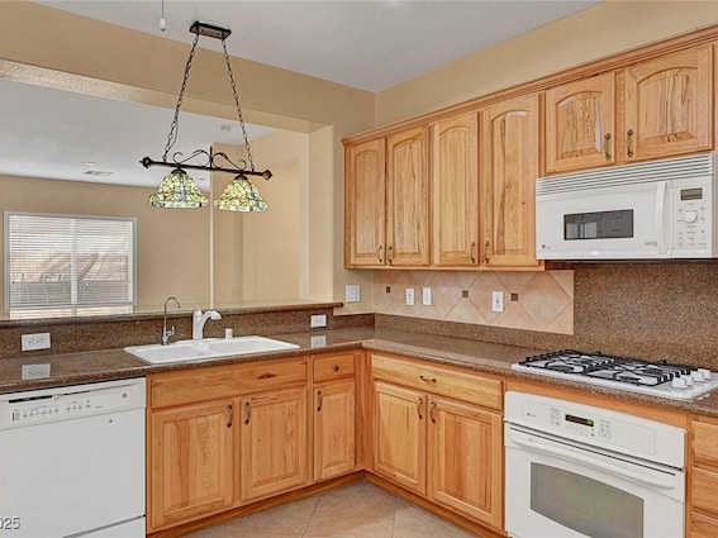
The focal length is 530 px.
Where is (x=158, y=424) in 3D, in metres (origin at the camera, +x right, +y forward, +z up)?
(-0.94, 2.50, -0.73)

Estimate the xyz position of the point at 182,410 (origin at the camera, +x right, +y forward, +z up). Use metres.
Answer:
(-0.85, 2.57, -0.69)

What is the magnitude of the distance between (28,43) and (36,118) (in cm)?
211

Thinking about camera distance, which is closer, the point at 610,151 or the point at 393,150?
the point at 610,151

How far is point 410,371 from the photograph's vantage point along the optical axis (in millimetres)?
2906

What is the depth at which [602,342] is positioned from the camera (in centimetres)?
269

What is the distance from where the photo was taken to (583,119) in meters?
2.45

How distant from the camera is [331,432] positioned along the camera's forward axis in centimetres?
310

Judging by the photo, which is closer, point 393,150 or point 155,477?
point 155,477

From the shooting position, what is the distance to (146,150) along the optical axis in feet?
18.3

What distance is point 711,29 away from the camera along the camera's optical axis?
2.03 meters

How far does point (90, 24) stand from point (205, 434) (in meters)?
2.19

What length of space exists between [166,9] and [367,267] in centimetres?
194

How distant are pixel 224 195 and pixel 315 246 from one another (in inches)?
49.2

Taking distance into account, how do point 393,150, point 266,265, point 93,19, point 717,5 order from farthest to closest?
point 266,265, point 393,150, point 93,19, point 717,5

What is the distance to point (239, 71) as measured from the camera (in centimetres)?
331

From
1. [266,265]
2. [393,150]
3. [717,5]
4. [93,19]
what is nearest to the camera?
[717,5]

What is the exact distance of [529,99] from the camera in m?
2.65

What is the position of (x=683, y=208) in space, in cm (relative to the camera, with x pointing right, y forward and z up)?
(126, 209, 24)

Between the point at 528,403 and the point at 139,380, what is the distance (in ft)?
5.76

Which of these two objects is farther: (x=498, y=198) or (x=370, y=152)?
(x=370, y=152)

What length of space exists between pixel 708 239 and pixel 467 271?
143 cm

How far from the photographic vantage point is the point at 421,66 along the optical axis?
3.50 meters
